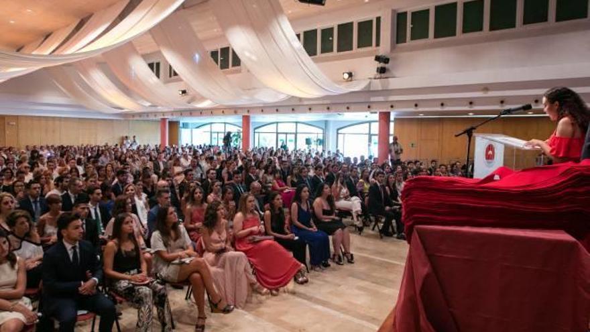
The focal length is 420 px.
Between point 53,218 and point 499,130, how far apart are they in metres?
14.5

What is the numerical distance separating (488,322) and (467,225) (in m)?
0.24

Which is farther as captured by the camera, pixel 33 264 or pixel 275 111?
pixel 275 111

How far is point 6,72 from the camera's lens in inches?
300

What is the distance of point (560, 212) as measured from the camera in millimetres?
1034

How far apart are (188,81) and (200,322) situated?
9.00 meters

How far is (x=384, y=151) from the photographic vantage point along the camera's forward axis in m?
13.7

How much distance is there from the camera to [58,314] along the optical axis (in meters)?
3.08

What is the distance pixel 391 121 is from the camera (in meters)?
18.4

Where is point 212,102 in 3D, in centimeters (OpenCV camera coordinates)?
(-282, -217, 1436)

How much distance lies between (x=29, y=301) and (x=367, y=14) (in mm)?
12843

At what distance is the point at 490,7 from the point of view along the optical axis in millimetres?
11352

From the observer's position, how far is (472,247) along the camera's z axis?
102 centimetres

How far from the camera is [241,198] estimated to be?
205 inches

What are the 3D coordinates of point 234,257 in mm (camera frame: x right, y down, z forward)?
(-643, 977, 4473)

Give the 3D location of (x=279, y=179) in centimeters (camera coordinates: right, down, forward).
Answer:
(-34, 31, 952)

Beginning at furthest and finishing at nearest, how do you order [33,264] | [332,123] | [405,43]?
[332,123], [405,43], [33,264]

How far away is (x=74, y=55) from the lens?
6945 mm

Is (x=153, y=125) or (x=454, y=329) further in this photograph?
(x=153, y=125)

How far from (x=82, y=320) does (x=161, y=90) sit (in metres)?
11.5

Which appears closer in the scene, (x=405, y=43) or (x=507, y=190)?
(x=507, y=190)

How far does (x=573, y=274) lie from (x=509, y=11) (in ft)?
39.7

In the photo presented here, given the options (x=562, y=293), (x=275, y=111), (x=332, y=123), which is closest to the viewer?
(x=562, y=293)
